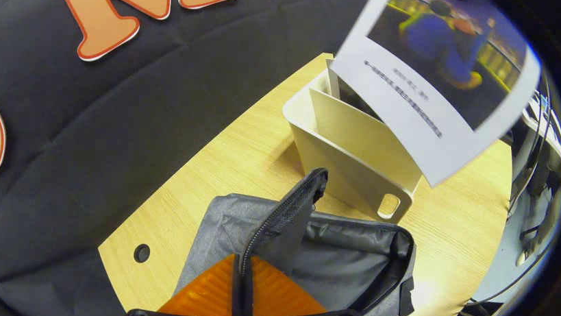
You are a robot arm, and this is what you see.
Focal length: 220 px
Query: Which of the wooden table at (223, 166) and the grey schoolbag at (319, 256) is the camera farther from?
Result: The more distant is the wooden table.
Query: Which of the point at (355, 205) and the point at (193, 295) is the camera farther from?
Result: The more distant is the point at (355, 205).
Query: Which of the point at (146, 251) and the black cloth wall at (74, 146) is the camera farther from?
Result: The more distant is the point at (146, 251).
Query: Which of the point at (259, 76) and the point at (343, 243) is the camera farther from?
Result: The more distant is the point at (259, 76).
